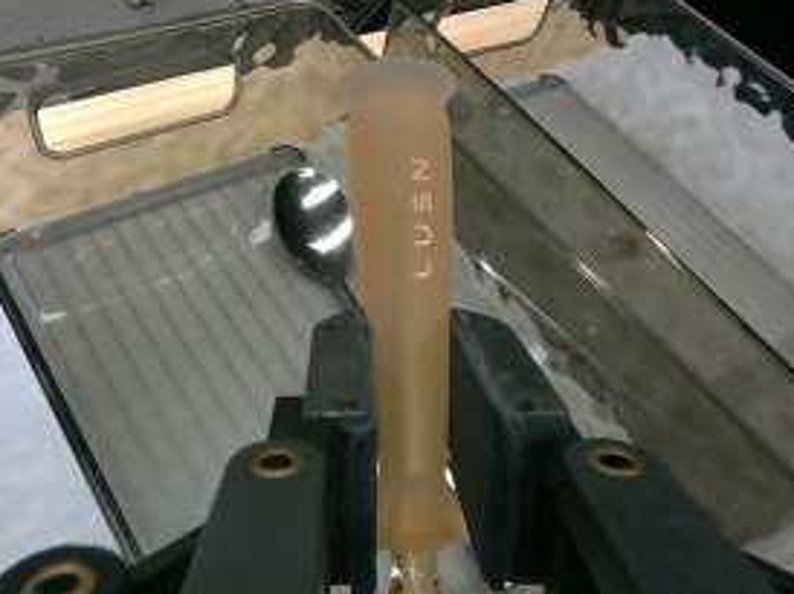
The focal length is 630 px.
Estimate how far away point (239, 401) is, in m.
0.232
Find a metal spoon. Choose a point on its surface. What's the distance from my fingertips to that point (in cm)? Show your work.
Where the fingertips would meet: at (409, 361), depth ≈ 11.4 cm
Metal spoon: at (308, 224), depth ≈ 26.2 cm
Ahead = object depth − fingertip depth = 26.2 − 11.4 = 14.8 cm
Right of the fingertips ≈ -2.9 cm
Down from the fingertips ≈ -4.7 cm
Total distance = √(ahead² + right² + down²) = √(14.8² + (-2.9)² + (-4.7)²) = 15.8 cm
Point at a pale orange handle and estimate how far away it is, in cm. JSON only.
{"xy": [398, 262], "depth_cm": 8.6}
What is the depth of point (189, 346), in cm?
24.1
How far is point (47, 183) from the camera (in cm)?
25.1
